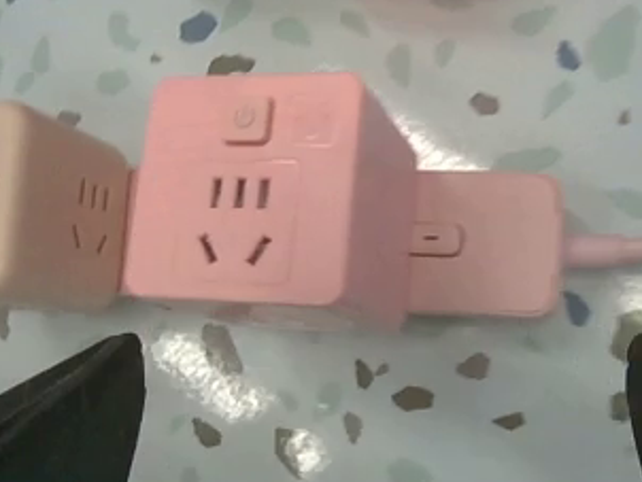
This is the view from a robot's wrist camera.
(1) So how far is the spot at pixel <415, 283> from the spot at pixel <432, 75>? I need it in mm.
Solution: ~82 millimeters
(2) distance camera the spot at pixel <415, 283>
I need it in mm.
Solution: ~250 millimeters
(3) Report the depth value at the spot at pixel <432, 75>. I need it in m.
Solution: ~0.291 meters
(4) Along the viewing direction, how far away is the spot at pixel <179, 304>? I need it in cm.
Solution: ~22.1 centimeters
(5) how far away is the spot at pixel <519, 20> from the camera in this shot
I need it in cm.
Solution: ~28.4 centimeters
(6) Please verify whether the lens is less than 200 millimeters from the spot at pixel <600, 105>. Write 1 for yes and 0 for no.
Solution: 0
